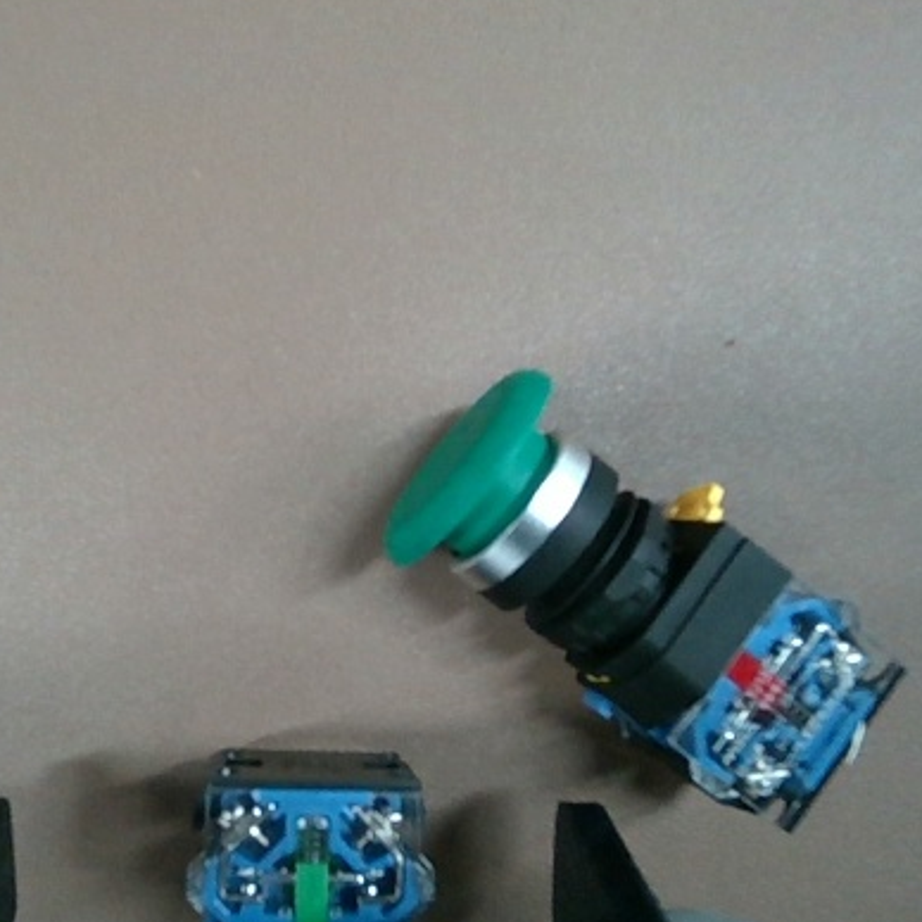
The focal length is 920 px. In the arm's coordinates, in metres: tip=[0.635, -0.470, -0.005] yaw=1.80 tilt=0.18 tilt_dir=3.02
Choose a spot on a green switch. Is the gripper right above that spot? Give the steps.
Green switch: pixel (621, 585)
Where the gripper would land: (284, 859)
Gap right in the picture ≈ 0.051 m
Gap up in the picture ≈ 0.048 m
Picture right, in the arm's axes = (cos(yaw), sin(yaw)) = (cos(1.80), sin(1.80)) = (-0.227, 0.974)
Picture up, in the arm's axes = (-sin(yaw), cos(yaw)) = (-0.974, -0.227)
Move = gap right × picture right + gap up × picture up = 0.051 × (-0.227, 0.974) + 0.048 × (-0.974, -0.227) = (-0.058, 0.039) m
Target = tip + move = (0.635, -0.470) + (-0.058, 0.039) = (0.577, -0.431) m
Distance to move = √((-0.058)² + 0.039²) = 0.070 m
Lined up (within 0.02 m)? 0.070 ≥ 0.02, so no
